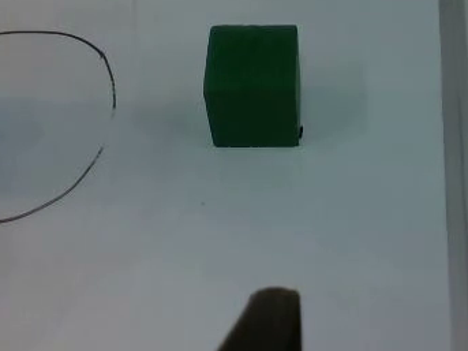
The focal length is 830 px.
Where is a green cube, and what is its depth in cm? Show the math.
Position in the image: (253, 83)
Edge pixels: (252, 25), (252, 146)
Apparent span = 146 - 25 = 121 px
Physical span ~ 6.7 cm
Depth = focal length * physical span / apparent span = 830 * 6.7 / 121 = 46.0 cm
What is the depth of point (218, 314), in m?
0.407
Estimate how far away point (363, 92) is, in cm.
49.3
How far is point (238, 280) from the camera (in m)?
0.418
